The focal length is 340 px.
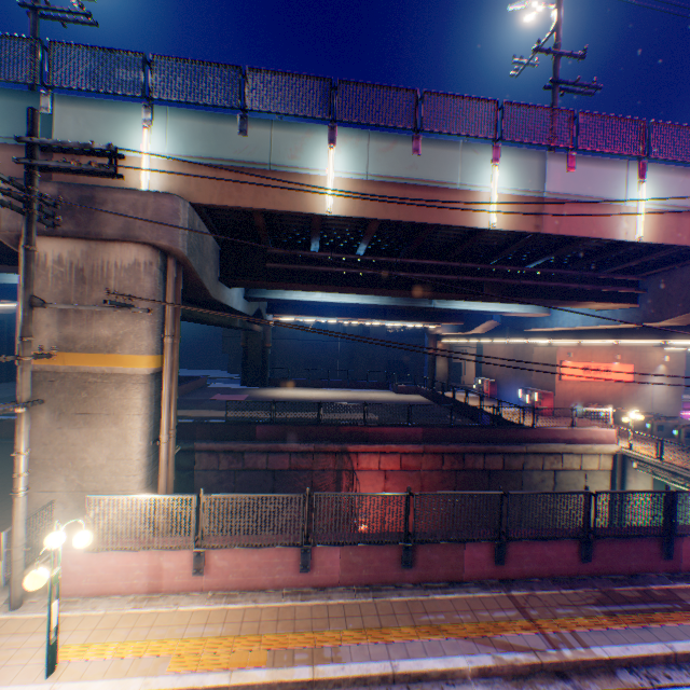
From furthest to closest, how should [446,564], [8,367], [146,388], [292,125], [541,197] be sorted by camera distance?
[8,367], [541,197], [292,125], [146,388], [446,564]

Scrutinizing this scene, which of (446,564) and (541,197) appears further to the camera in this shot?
(541,197)

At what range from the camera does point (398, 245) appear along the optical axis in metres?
13.0

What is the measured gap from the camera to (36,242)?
695 centimetres

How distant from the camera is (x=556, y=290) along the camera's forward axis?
1463 cm

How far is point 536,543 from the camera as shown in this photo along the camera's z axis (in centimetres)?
854

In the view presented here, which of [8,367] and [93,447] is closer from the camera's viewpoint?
[93,447]

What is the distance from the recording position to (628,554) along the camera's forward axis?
29.0ft

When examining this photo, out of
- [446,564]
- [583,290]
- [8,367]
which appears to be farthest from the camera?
[8,367]

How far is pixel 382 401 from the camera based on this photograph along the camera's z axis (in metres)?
32.7

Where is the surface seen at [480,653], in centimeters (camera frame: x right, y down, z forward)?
(250, 572, 639)

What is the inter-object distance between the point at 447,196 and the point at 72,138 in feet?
34.3

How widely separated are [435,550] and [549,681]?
2.79m

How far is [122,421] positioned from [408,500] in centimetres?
735

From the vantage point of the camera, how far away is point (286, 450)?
1806 centimetres

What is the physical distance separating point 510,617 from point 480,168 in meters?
11.6

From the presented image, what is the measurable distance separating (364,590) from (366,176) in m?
10.8

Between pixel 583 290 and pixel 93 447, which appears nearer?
pixel 93 447

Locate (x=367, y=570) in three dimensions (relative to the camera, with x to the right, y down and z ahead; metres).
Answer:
(0.52, 5.27, 8.05)

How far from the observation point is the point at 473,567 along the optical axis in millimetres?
8352

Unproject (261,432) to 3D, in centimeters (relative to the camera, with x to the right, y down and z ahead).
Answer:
(-442, 465, 1827)

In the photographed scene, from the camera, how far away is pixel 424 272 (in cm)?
1394

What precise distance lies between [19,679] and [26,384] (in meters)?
4.93
